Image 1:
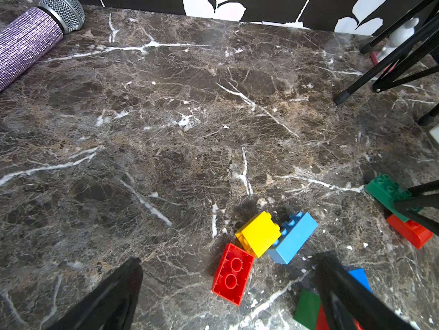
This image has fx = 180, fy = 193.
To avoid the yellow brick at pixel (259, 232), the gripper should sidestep left.
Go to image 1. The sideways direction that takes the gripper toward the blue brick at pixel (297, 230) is right.
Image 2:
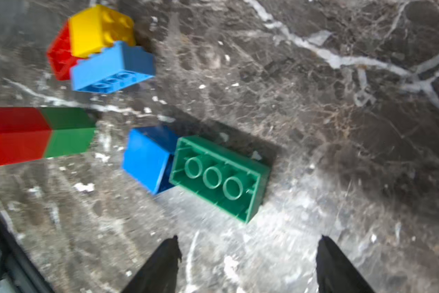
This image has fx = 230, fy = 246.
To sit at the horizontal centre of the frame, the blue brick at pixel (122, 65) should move right.
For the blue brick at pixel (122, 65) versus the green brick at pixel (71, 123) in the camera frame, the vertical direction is up.
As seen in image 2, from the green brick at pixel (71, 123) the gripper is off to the right.
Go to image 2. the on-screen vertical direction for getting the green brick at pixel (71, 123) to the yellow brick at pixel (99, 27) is up
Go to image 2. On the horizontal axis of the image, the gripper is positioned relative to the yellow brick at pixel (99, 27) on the right.
